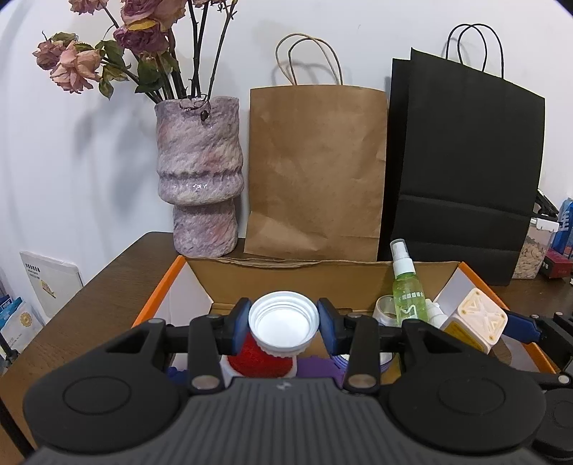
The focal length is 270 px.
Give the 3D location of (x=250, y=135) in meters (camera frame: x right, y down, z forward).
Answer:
(-0.053, -0.161, 0.391)

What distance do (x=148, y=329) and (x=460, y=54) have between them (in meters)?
0.55

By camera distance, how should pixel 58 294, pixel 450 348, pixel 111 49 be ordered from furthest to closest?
pixel 58 294, pixel 111 49, pixel 450 348

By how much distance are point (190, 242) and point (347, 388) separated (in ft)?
1.21

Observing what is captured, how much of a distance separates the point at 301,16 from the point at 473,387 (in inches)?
19.11

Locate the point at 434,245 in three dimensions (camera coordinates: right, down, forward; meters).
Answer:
(0.215, 0.009, 0.340)

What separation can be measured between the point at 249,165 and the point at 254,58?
0.19 metres

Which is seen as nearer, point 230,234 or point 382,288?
point 382,288

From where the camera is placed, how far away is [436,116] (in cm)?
27.8

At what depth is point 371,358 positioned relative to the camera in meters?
0.07

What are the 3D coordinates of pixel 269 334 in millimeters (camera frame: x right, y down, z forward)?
(-8, 50, 132)

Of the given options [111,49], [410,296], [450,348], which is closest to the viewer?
[450,348]

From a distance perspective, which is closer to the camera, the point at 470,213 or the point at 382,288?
the point at 382,288

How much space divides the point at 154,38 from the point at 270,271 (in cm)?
29.4

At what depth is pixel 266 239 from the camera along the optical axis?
0.41 meters

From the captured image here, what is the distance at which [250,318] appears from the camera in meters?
0.14

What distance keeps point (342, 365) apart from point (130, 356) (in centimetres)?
19.6

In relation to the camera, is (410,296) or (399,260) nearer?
(410,296)

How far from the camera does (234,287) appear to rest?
29.0cm

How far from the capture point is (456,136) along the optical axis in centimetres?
28.1

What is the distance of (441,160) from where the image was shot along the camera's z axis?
0.974ft

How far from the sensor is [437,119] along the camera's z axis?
278mm

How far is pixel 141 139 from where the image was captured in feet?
1.46
